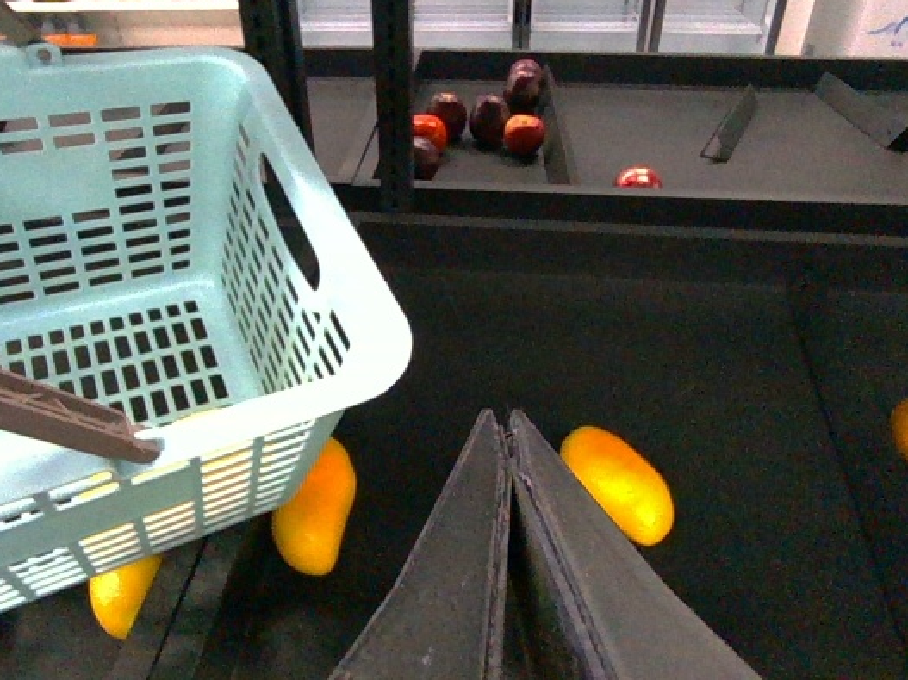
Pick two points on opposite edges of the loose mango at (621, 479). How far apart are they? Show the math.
Actual size: about 11.2 cm
Opposite edges: (577, 428), (667, 533)
Size in the image = sqrt((667 - 577)^2 + (533 - 428)^2) = 138 px
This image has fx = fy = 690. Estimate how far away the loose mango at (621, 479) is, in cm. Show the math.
Depth = focal length * actual size / size in the image = 690 * 11.2 / 138 = 56.0 cm
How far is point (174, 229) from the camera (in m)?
0.51
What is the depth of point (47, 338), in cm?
49.8
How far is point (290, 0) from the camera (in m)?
0.79
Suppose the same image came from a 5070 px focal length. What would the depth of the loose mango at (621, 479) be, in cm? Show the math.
Depth = focal length * actual size / size in the image = 5070 * 11.2 / 138 = 411.5 cm
